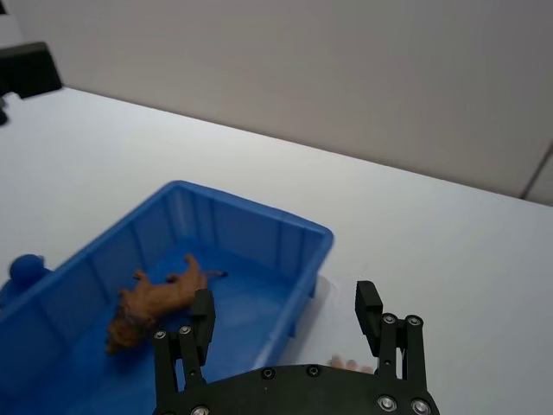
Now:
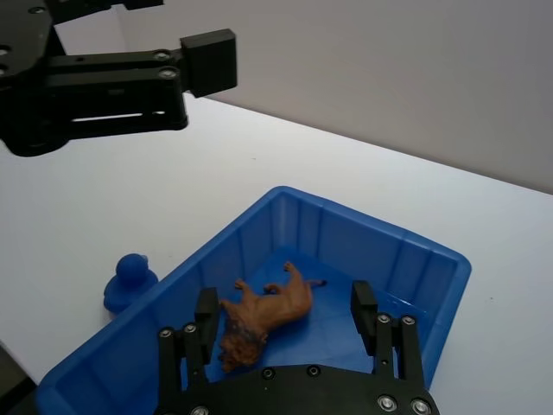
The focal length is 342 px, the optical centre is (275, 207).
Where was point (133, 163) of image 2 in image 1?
[36, 168]
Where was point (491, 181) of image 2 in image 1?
[377, 167]
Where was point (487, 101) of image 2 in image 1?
[368, 97]
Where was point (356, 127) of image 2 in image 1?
[263, 124]
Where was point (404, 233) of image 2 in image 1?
[283, 215]
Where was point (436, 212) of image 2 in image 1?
[329, 196]
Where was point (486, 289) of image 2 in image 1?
[365, 259]
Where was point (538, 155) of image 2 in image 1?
[412, 142]
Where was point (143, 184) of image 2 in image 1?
[46, 188]
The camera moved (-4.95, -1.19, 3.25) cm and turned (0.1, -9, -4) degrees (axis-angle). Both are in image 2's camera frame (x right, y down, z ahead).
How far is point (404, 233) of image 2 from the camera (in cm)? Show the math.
Match in image 1: (283, 215)
Lens distortion: small
Without the rotation = (283, 215) rotated by (-0.1, 9, 4) degrees = (337, 218)
Parallax in x = 337 - 404 = -67 px
Pixels from centre = 337 - 275 = 62 px
Depth = (focal length * move right - pixels from centre * move ahead) / parallax = (342 * (-4.95) - 62 * 3.25) / (-67) = (-1692.9 - 201.5) / (-67) = -1894.4 / (-67) = 28.3 cm
